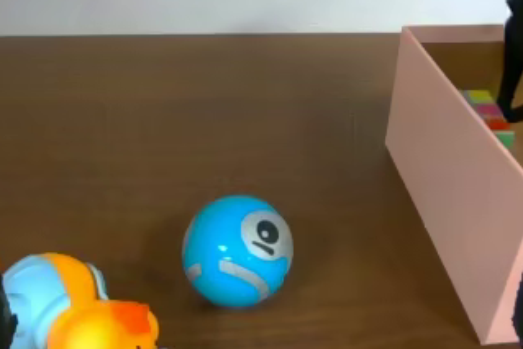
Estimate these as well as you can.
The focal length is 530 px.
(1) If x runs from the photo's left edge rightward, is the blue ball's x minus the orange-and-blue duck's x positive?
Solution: Yes.
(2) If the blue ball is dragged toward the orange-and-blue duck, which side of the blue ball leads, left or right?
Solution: Left.
